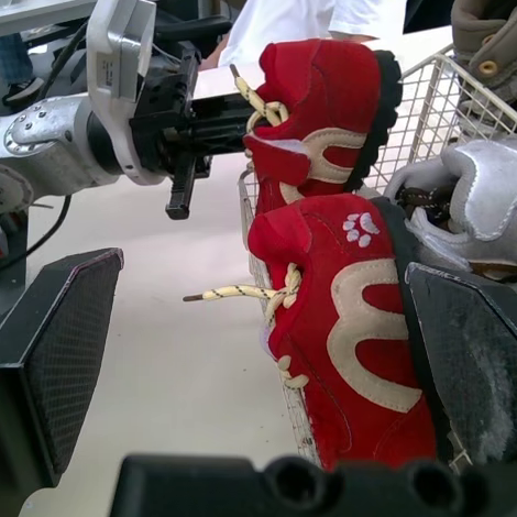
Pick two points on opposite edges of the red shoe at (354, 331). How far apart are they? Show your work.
Actual span ≈ 5.9 cm
Edges: (271, 350), (404, 320)
Apparent span = √((404 - 271)² + (350 - 320)²) = 136 px
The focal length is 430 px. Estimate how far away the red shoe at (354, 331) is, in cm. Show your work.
Depth = focal length × actual span / apparent span = 430 × 5.9 / 136 = 18.7 cm
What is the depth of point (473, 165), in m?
0.161
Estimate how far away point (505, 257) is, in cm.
16.9
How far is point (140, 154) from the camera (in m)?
0.263
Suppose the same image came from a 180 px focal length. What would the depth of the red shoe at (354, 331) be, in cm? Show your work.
Depth = focal length × actual span / apparent span = 180 × 5.9 / 136 = 7.8 cm
